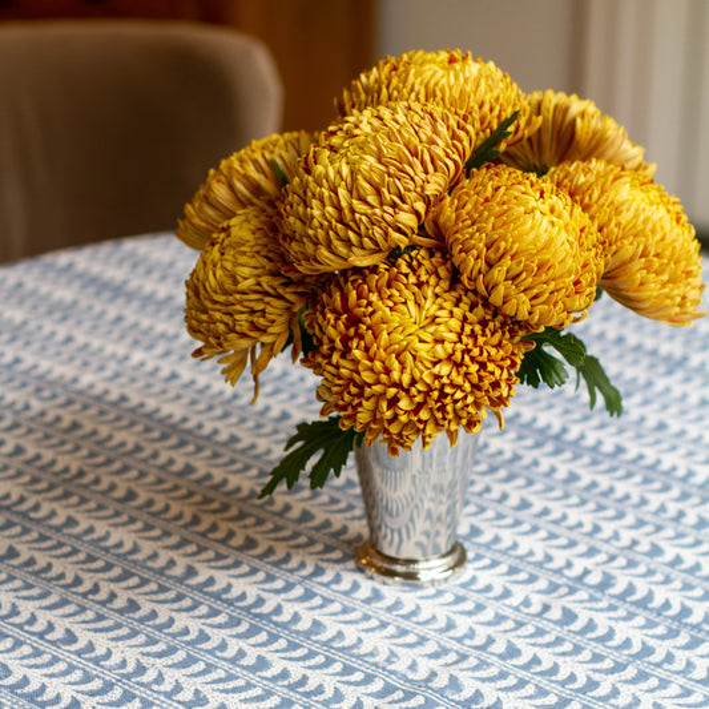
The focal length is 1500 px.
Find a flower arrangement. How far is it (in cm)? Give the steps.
Location: (432, 254)
Endpoints: (189, 306), (676, 198)
Apparent size = √((676 - 189)² + (306 - 198)²) = 499 px
Actual size ≈ 25.6 cm
Distance = focal length · actual size / apparent size = 1500 · 25.6 / 499 = 77.0 cm
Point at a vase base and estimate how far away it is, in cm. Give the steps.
Location: (411, 566)
Endpoints: (357, 563), (462, 566)
Apparent size = √((462 - 357)² + (566 - 563)²) = 105 px
Actual size ≈ 6.3 cm
Distance = focal length · actual size / apparent size = 1500 · 6.3 / 105 = 90.0 cm
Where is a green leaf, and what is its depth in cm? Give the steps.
Location: (558, 370)
Endpoints: (526, 338), (621, 398)
Apparent size = √((621 - 526)² + (398 - 338)²) = 112 px
Actual size ≈ 6.0 cm
Distance = focal length · actual size / apparent size = 1500 · 6.0 / 112 = 80.4 cm
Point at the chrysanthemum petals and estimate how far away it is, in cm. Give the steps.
Location: (410, 350)
Endpoints: (309, 321), (516, 379)
Apparent size = √((516 - 309)² + (379 - 321)²) = 215 px
Actual size ≈ 10.8 cm
Distance = focal length · actual size / apparent size = 1500 · 10.8 / 215 = 75.3 cm
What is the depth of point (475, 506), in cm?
98.2
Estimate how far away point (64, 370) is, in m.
1.188
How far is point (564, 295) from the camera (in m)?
0.750
